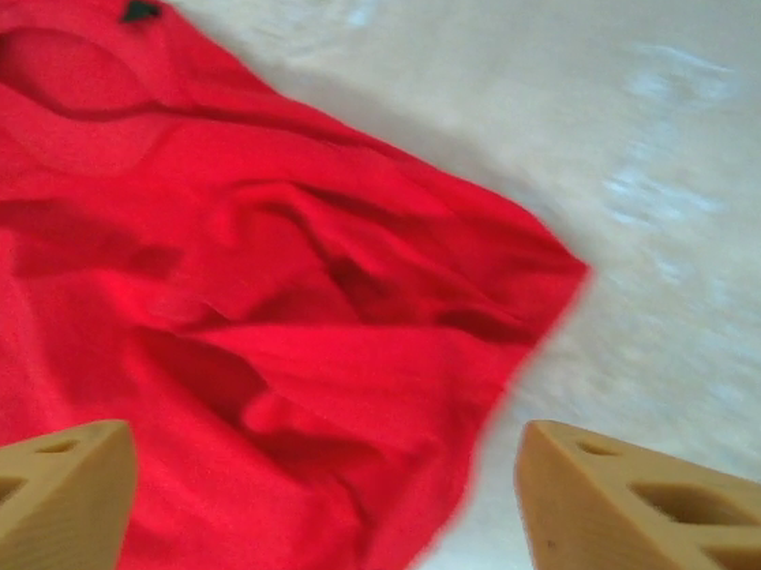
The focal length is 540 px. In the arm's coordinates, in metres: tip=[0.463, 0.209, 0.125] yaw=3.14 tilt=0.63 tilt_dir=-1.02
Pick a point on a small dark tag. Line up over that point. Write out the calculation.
Small dark tag: pixel (138, 10)
Spot straight below the gripper: (436, 362)
Gap right in the image ≈ -0.131 m
Gap up in the image ≈ 0.154 m
Image right, in the arm's axes = (cos(yaw), sin(yaw)) = (cos(3.14), sin(3.14)) = (-1.000, 0.002)
Image up, in the arm's axes = (-sin(yaw), cos(yaw)) = (-0.002, -1.000)
Move = gap right * image right + gap up * image up = -0.131 * (-1.000, 0.002) + 0.154 * (-0.002, -1.000) = (0.131, -0.154) m
Target = tip + move = (0.463, 0.209) + (0.131, -0.154) = (0.594, 0.055) m
Length of the move = sqrt(0.131^2 + (-0.154)^2) = 0.202 m
Lined up before the move (within 0.02 m)? 0.202 >= 0.02, so no
